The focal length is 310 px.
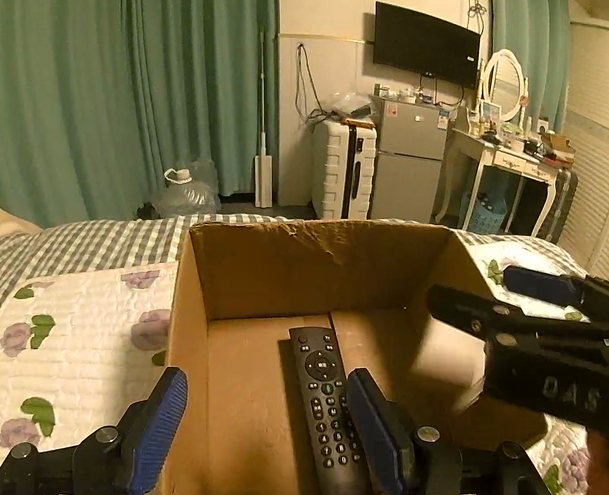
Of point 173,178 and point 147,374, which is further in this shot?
point 173,178

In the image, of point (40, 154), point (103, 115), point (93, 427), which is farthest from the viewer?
point (103, 115)

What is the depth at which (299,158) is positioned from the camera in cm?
200.3

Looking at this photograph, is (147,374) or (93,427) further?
(147,374)

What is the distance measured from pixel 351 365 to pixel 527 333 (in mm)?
189

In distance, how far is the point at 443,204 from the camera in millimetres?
2056

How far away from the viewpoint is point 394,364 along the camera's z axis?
26.5 cm

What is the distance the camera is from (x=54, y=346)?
213mm

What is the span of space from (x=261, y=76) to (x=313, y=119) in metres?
0.436

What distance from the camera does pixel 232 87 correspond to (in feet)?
5.852

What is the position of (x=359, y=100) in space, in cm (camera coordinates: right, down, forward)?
(30.9, -78.7, 152.1)

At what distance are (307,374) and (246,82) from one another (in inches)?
76.96

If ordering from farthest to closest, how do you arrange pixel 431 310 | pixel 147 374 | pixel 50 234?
pixel 50 234
pixel 147 374
pixel 431 310

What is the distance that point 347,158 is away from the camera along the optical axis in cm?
158.1

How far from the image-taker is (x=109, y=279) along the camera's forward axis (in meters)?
0.293

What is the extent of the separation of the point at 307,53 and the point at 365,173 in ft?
2.749

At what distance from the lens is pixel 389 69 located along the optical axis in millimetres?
1691

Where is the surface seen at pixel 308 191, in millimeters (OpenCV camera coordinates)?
(32, -383, 2125)

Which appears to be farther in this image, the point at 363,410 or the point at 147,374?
the point at 147,374

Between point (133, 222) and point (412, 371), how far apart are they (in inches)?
16.48

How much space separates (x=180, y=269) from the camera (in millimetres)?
169

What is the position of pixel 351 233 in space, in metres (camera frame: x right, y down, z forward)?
(0.036, -0.011, 0.237)

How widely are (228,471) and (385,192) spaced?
168.6cm
